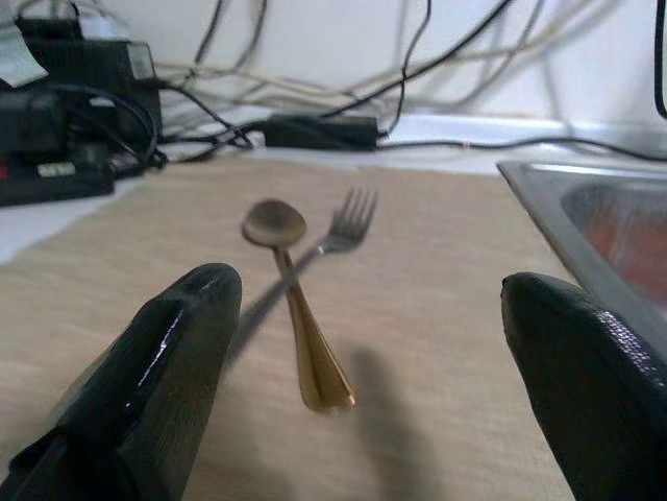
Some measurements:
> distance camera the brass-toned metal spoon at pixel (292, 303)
About 8.5 inches.
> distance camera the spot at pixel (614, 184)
About 16.7 inches.
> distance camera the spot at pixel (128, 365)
About 2.5 inches.
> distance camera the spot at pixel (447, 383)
About 6.6 inches.
